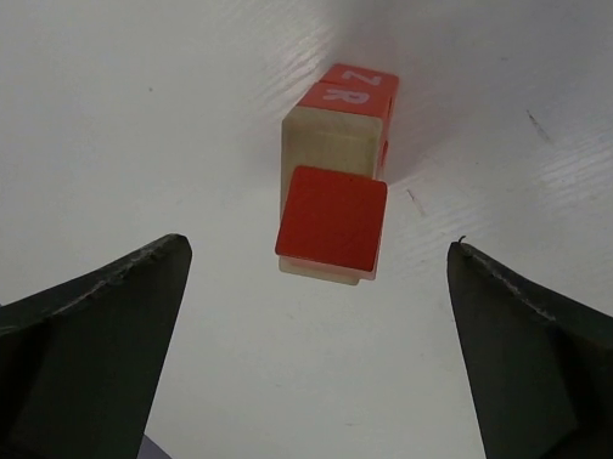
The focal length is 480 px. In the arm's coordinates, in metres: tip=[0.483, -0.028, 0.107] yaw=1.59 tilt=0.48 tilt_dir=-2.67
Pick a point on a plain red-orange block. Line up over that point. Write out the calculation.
Plain red-orange block: at (336, 209)
Going straight down, the gripper lands at: (315, 249)
Error right in the image ≈ 0.005 m
Error up in the image ≈ 0.012 m
Image right, in the arm's axes = (cos(yaw), sin(yaw)) = (cos(1.59), sin(1.59)) = (-0.019, 1.000)
Image up, in the arm's axes = (-sin(yaw), cos(yaw)) = (-1.000, -0.019)
Move = error right × image right + error up × image up = 0.005 × (-0.019, 1.000) + 0.012 × (-1.000, -0.019) = (-0.012, 0.005) m
Goal = tip + move = (0.483, -0.028) + (-0.012, 0.005) = (0.471, -0.023) m
Length of the move = √((-0.012)² + 0.005²) = 0.013 m
Lined up already (within 0.02 m)? 0.013 < 0.02, so yes
